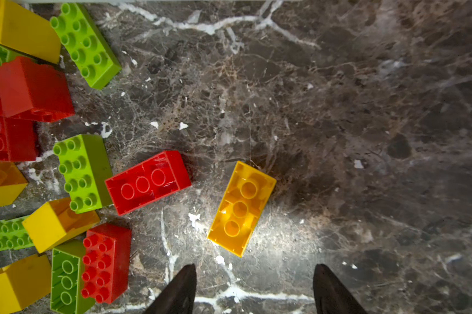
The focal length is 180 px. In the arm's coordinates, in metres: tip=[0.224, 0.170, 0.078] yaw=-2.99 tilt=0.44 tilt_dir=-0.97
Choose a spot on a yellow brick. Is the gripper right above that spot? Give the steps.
Yellow brick: pixel (241, 208)
Going straight down, the gripper lands at: (266, 224)
Error right in the picture ≈ -0.016 m
Error up in the picture ≈ 0.020 m
Picture right, in the arm's axes = (cos(yaw), sin(yaw)) = (cos(-2.99), sin(-2.99)) = (-0.989, -0.151)
Picture up, in the arm's axes = (-sin(yaw), cos(yaw)) = (0.151, -0.989)
Move = error right · picture right + error up · picture up = -0.016 · (-0.989, -0.151) + 0.020 · (0.151, -0.989) = (0.019, -0.017) m
New position = tip + move = (0.224, 0.170) + (0.019, -0.017) = (0.243, 0.153) m
Length of the move = √(0.019² + (-0.017)²) = 0.025 m
Lined up (within 0.02 m)? 0.025 ≥ 0.02, so no
